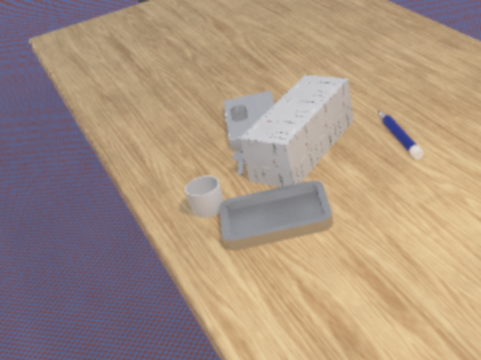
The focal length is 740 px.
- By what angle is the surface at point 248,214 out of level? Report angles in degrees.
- 2°
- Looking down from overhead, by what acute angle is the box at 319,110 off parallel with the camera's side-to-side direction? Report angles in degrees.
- 58°
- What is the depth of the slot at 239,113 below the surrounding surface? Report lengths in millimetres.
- 10 millimeters
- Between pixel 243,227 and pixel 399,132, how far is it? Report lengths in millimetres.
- 235 millimeters
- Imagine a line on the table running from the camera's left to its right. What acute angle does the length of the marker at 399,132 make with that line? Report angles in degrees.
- 77°
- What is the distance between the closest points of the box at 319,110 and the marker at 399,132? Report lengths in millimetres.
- 34 millimeters
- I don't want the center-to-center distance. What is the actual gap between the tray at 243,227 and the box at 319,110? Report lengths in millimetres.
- 8 millimeters
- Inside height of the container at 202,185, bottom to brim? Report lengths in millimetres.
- 30 millimeters
